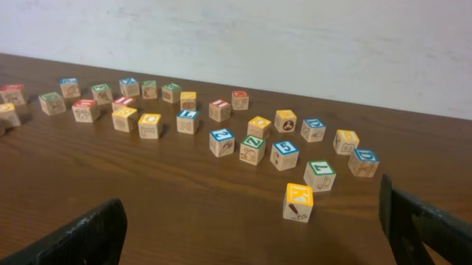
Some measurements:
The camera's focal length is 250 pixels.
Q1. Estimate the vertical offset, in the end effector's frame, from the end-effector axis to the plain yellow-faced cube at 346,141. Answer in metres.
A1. It's 0.124 metres down.

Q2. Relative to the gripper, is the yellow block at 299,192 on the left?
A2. no

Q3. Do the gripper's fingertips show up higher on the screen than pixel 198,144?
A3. No.

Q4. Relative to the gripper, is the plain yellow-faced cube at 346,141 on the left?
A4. no

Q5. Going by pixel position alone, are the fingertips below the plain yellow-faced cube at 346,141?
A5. Yes.

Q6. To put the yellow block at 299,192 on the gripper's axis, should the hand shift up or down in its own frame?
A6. It's down in the gripper's frame.

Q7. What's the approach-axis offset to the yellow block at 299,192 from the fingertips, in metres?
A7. 0.167 metres ahead.

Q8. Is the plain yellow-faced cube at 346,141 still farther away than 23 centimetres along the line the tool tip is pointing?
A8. yes

